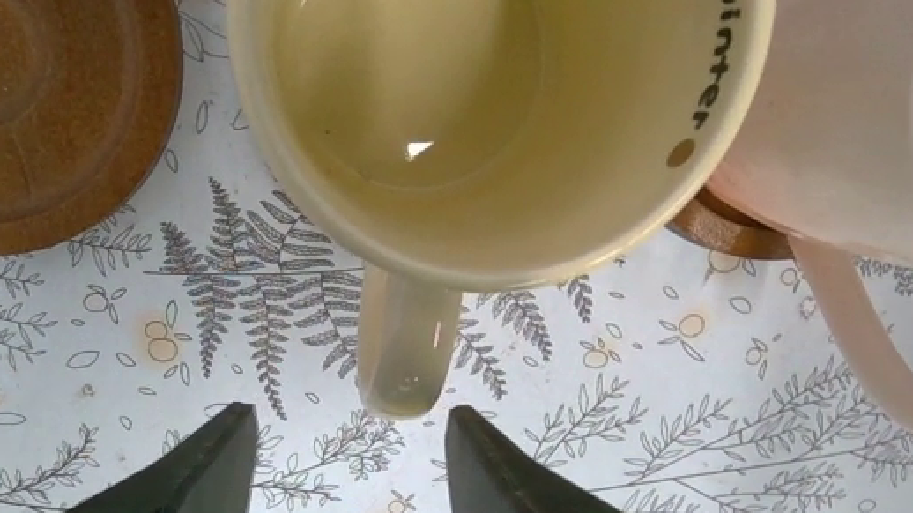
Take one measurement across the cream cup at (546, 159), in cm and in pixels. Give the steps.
Actual size ≈ 7.0 cm
Opposite edges: (265, 159), (720, 159)
Apparent size = 720 - 265 = 455 px
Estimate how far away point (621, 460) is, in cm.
23.7
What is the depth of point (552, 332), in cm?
22.2
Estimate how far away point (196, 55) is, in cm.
18.8
